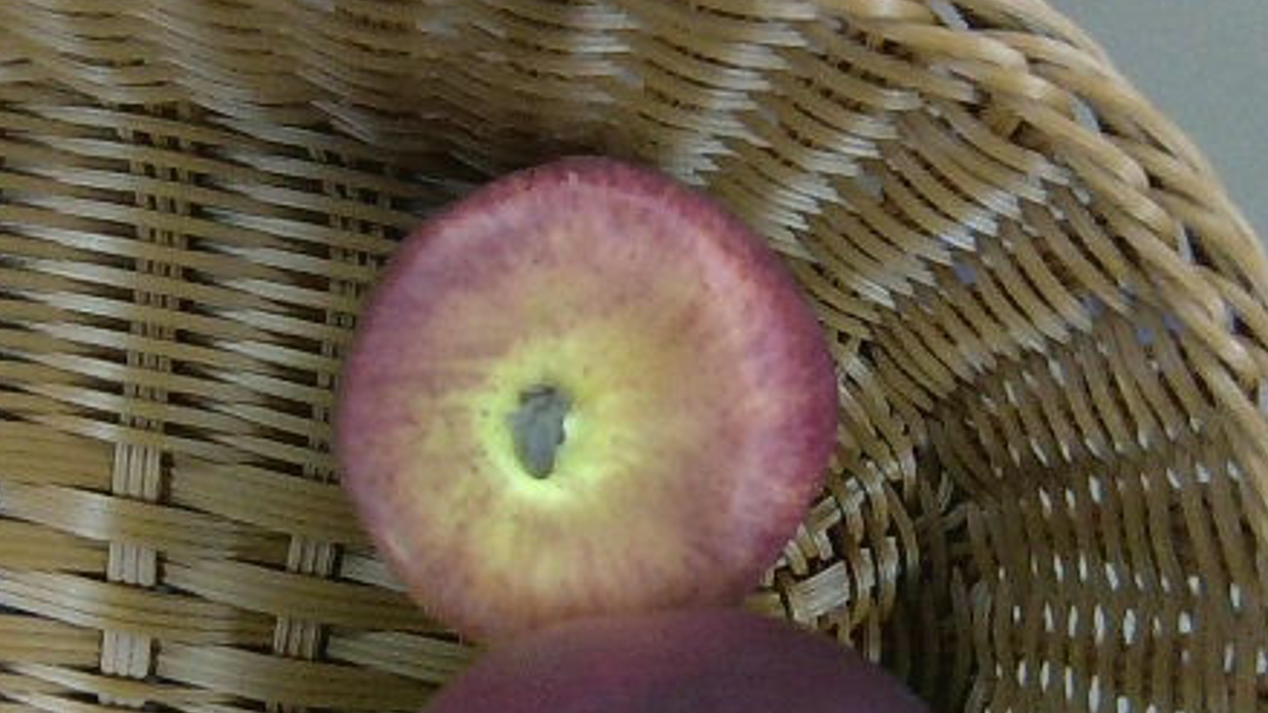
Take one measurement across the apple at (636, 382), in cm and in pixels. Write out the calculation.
True size: about 6.9 cm
Edges: (335, 432), (828, 351)
Size in the image = sqrt((828 - 335)^2 + (432 - 351)^2) = 500 px
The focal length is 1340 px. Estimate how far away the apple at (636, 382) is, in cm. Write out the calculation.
Depth = focal length * true size / size in the image = 1340 * 6.9 / 500 = 18.5 cm
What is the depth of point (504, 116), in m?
0.229
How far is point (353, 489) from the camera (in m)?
0.188
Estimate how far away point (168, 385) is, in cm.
24.2
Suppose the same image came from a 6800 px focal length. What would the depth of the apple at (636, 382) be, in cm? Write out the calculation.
Depth = focal length * true size / size in the image = 6800 * 6.9 / 500 = 93.8 cm
